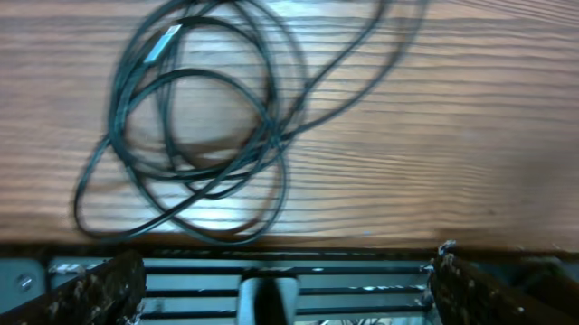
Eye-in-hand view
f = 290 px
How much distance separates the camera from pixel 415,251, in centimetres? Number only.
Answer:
27.5
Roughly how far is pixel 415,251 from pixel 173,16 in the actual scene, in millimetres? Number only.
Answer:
276
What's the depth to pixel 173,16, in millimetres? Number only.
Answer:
187
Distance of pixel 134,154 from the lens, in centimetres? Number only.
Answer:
20.4
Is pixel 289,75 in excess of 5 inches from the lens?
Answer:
Yes
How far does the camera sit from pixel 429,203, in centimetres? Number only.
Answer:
26.2
